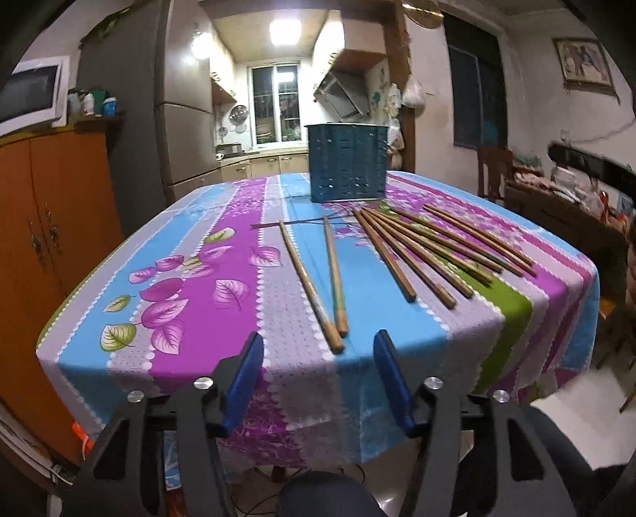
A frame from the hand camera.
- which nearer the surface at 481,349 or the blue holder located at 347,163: the surface at 481,349
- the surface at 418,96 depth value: 122.9 cm
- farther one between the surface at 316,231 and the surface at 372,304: the surface at 316,231
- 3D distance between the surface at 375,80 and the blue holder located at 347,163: 213.2 cm
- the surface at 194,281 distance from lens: 20.2 cm
